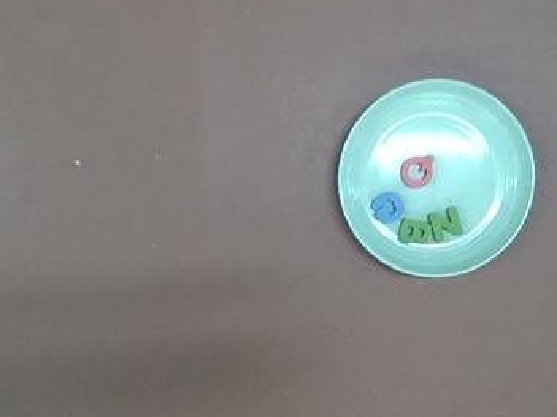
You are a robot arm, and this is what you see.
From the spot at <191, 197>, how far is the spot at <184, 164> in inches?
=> 1.4 in.
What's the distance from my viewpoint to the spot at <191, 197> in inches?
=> 25.4 in.
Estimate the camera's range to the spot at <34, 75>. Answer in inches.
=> 25.6 in.
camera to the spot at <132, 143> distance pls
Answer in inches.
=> 25.5 in.
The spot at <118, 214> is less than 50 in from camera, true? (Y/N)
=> Y.
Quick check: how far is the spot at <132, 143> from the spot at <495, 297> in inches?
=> 16.3 in.
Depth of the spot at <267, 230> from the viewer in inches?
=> 25.4 in.
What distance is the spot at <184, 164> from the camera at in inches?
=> 25.4 in.
